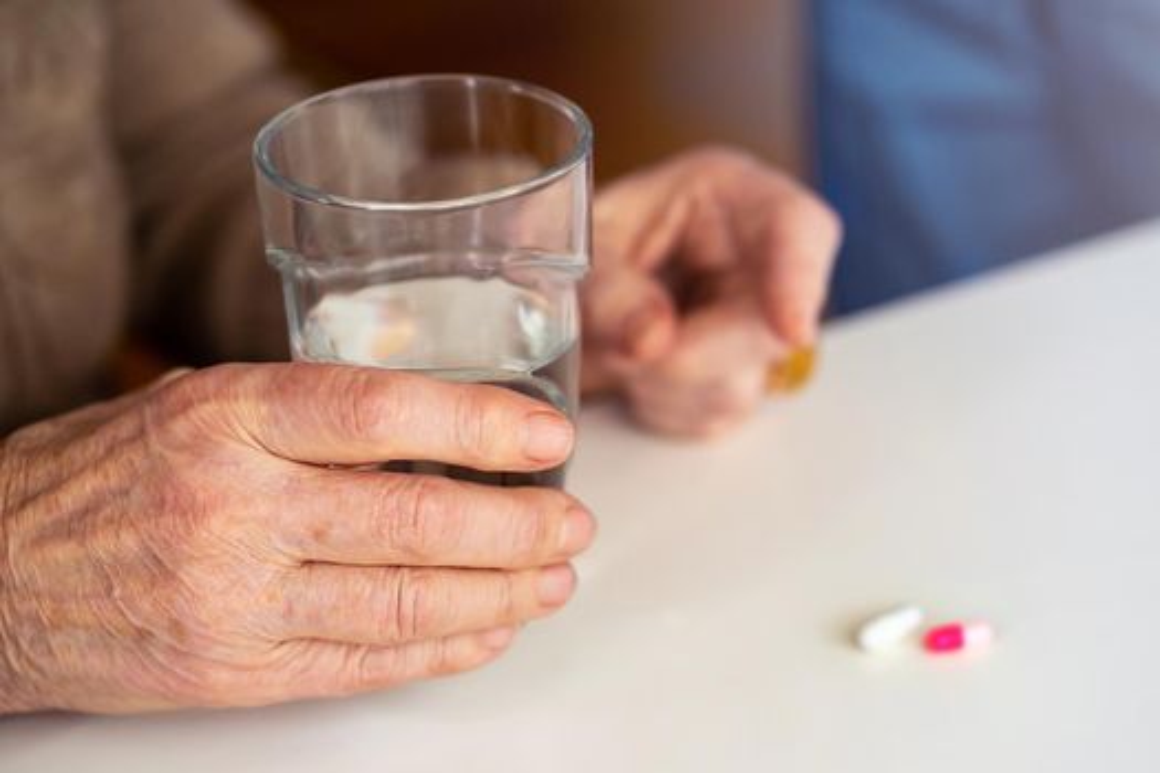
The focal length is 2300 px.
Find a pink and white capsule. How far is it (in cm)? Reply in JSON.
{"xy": [957, 637], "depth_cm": 57.6}
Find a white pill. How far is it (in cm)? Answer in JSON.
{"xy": [889, 628], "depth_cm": 58.0}
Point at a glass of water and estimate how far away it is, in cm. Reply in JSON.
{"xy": [436, 235], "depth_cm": 54.2}
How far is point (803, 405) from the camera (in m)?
0.69
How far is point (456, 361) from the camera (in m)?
0.56
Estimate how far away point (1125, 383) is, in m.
0.68
